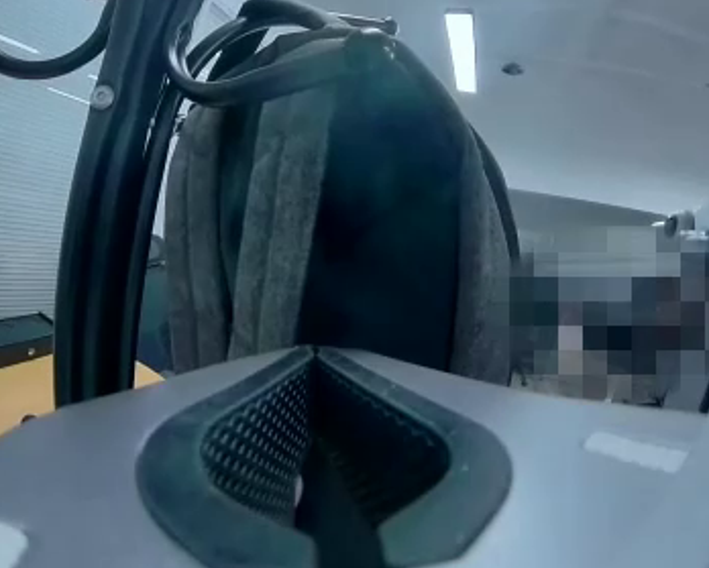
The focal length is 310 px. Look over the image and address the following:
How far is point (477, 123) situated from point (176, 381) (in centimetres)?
392.1

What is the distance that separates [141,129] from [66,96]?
4.050 ft

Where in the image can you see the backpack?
(326, 216)

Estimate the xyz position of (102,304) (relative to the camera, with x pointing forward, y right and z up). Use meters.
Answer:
(0.124, -0.121, -0.017)

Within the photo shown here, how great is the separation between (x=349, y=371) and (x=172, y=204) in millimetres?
198

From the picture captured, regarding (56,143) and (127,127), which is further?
(56,143)

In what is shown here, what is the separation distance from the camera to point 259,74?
9.8 cm

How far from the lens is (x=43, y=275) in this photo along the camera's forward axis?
2.779ft

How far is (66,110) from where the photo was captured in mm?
701

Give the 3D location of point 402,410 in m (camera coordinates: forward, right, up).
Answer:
(0.080, 0.012, -0.032)

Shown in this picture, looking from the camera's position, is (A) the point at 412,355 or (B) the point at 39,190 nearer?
(A) the point at 412,355

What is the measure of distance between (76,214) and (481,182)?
18.0 centimetres

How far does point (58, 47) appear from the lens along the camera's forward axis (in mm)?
562

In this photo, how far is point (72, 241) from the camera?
0.105m

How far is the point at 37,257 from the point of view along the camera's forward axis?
0.804 m

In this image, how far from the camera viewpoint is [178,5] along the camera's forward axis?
9.6 cm

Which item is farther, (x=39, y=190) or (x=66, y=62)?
(x=39, y=190)

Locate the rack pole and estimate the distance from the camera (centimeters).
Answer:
[133, 53], 9.0 centimeters

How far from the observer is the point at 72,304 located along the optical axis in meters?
0.112
